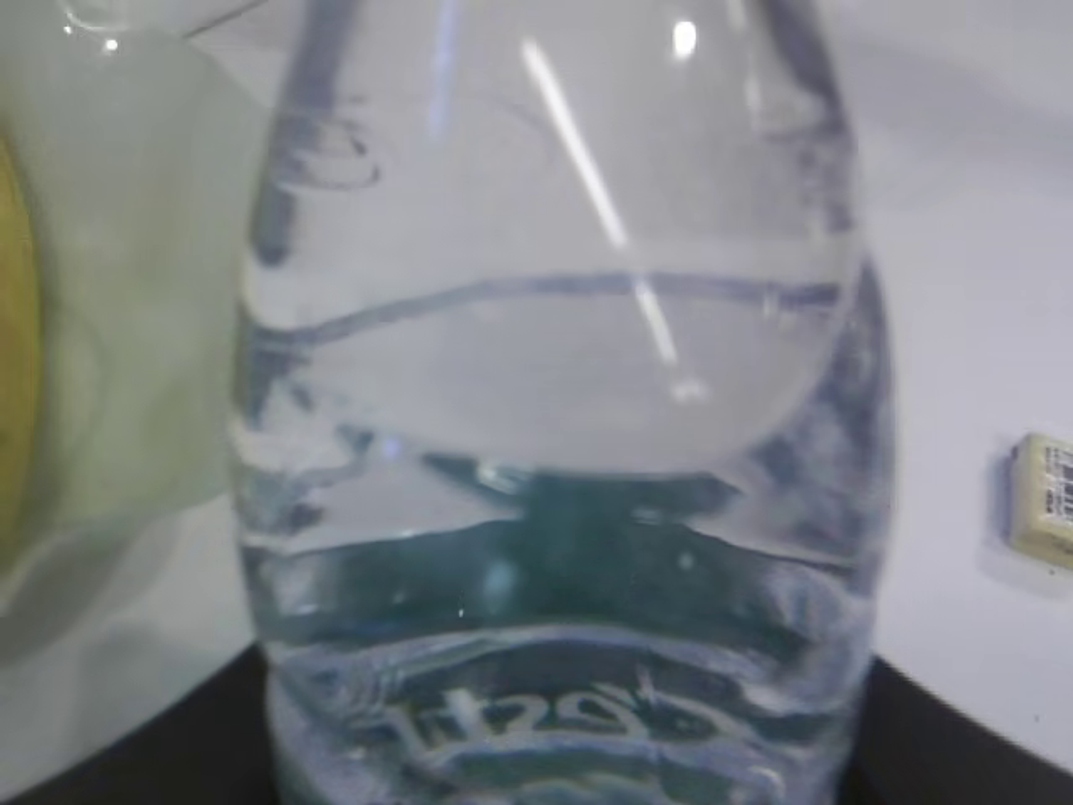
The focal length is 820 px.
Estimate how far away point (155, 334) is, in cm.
23.3
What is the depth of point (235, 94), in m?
0.306
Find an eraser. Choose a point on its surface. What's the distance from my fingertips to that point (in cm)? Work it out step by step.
Where the fingertips would meet: pixel (554, 590), depth ≈ 12.0 cm
Eraser: pixel (1041, 497), depth ≈ 21.3 cm
Ahead = object depth − fingertip depth = 21.3 − 12.0 = 9.3 cm
Right of the fingertips ≈ 12.7 cm
Down from the fingertips ≈ 0.0 cm
Straight-line distance = √(ahead² + right² + down²) = √(9.3² + 12.7² + 0.0²) = 15.7 cm
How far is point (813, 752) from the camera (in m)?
0.076
